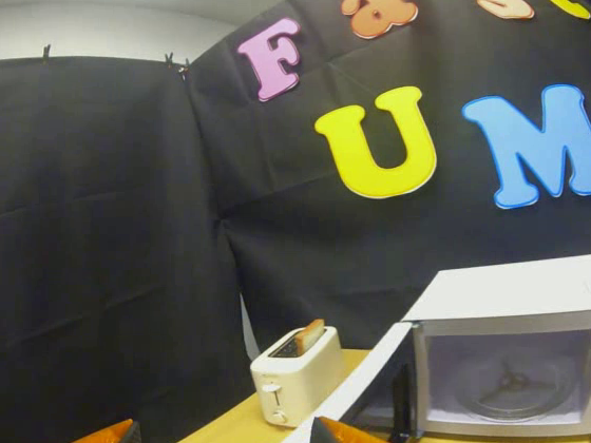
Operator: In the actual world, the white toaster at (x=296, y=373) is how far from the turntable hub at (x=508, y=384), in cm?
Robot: 38 centimeters.
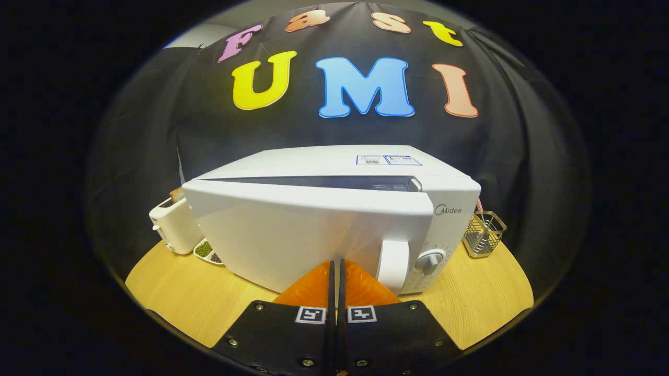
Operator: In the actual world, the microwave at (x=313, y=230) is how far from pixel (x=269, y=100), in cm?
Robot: 65 centimeters.
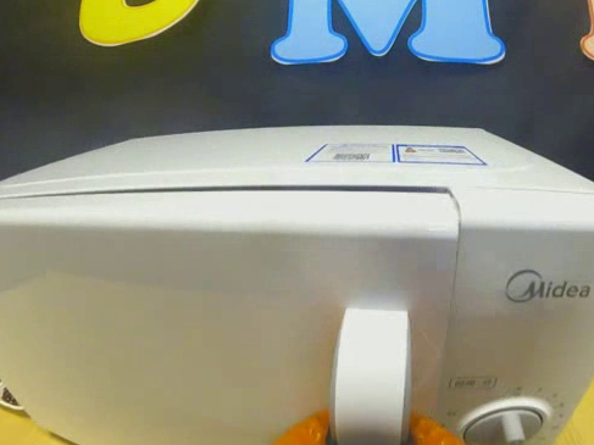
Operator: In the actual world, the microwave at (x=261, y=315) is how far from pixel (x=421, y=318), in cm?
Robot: 5 centimeters.
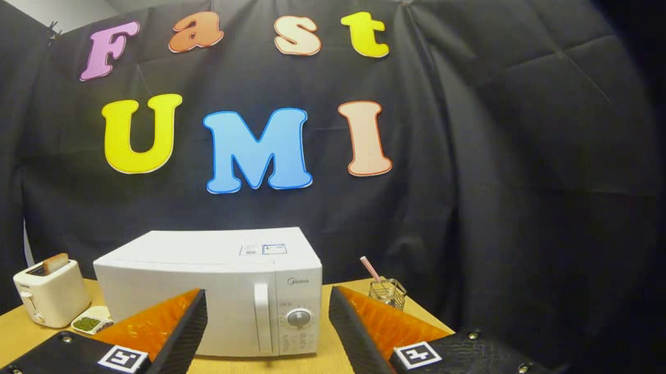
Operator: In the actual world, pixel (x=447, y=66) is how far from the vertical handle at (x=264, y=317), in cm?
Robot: 101 centimeters.
